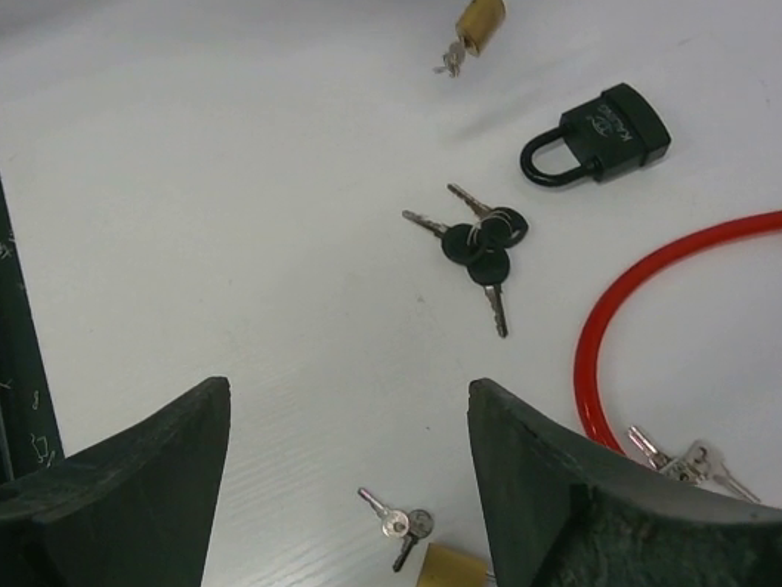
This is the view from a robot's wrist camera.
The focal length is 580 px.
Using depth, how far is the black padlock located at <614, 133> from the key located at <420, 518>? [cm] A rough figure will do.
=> approximately 27 cm
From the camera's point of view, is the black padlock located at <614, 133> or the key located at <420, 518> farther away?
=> the black padlock
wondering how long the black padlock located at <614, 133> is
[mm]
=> approximately 88 mm
